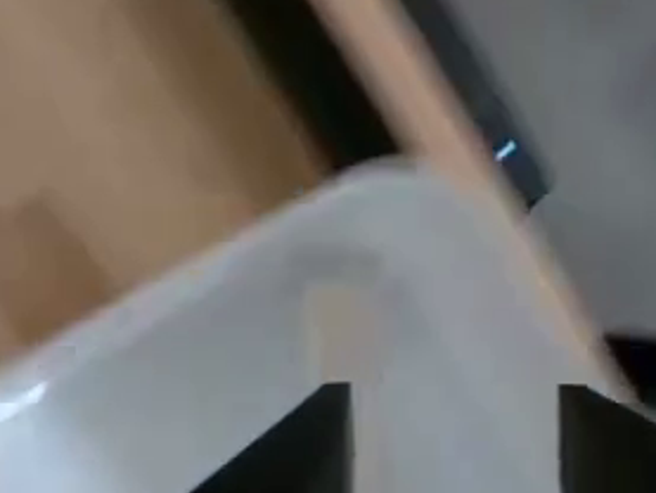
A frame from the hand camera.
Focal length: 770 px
I'm wondering how far the point at [240, 114] is from the point at [259, 261].
A: 2.0 inches
B: 3.6 inches
C: 6.8 inches
D: 1.1 inches
B: 3.6 inches
Is the point at [624, 110] farther from the camera than the point at [105, 91], or is it the other way around?
A: the point at [105, 91]
B: the point at [624, 110]
B: the point at [624, 110]
From the camera, how far is the point at [259, 261]?
A: 11.3 inches
B: 5.6 inches
B: 5.6 inches
Is the point at [261, 209] nearer to the point the photo was taken from than the point at [517, 74]?
A: No
B: Yes
B: Yes
